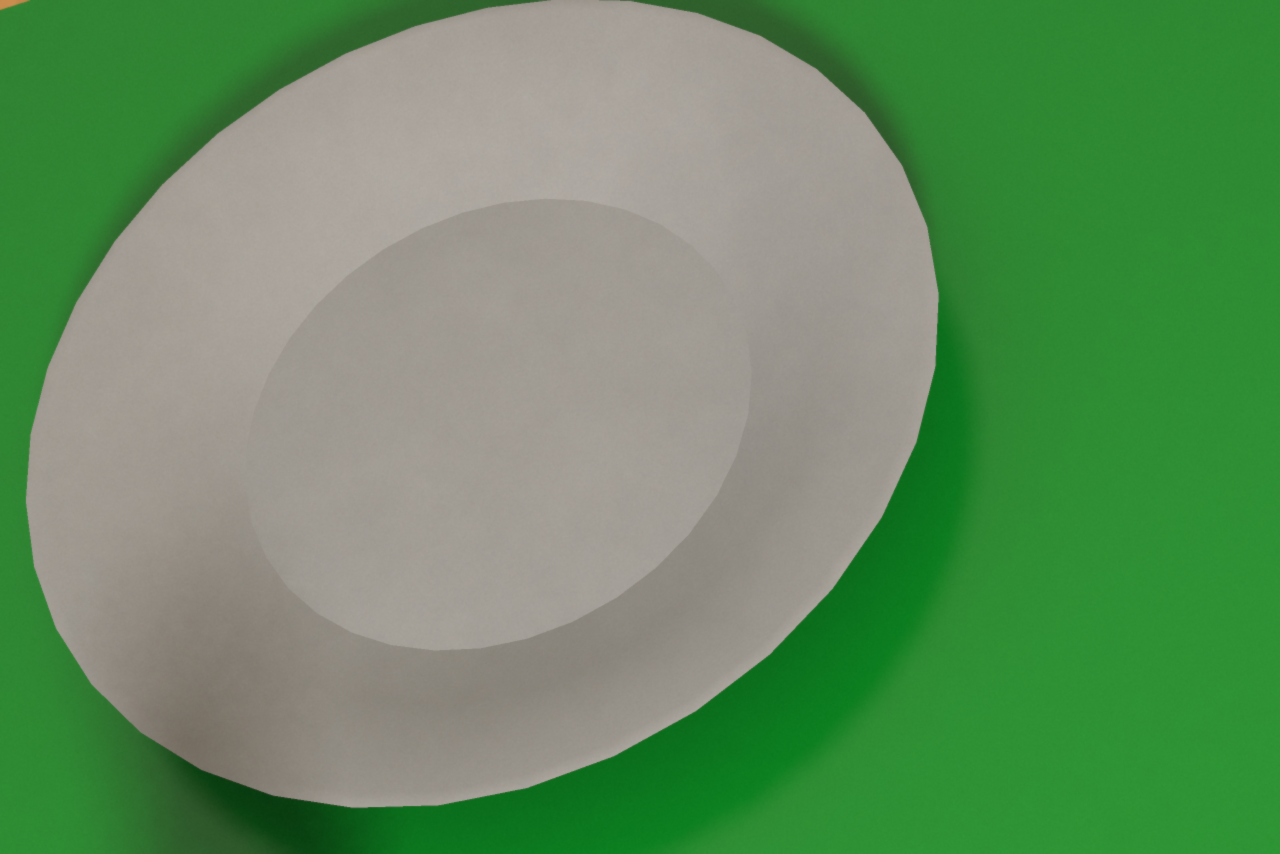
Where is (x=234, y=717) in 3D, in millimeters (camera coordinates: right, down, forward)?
(-83, 59, 545)

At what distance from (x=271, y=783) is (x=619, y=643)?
7.5cm

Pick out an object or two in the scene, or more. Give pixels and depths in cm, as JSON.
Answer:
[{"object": "plate", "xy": [482, 403], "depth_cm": 58.8}]

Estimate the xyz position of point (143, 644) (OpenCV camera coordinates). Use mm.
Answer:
(-104, 46, 561)

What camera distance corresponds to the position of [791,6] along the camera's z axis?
0.631 meters

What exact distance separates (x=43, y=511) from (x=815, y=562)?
175 millimetres

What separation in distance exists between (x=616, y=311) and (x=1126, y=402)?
0.380 ft

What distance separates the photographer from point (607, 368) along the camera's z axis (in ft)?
1.913

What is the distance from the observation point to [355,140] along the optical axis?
62.7 centimetres

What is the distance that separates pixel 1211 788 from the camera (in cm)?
49.6

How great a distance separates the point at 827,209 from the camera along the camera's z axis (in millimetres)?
575

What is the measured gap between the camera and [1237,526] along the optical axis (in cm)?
52.4

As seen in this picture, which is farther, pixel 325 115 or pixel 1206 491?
pixel 325 115

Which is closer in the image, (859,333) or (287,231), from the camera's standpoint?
(859,333)

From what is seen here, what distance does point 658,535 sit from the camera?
55.6cm

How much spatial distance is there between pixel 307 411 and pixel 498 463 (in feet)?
0.167

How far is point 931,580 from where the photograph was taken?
1.761 feet
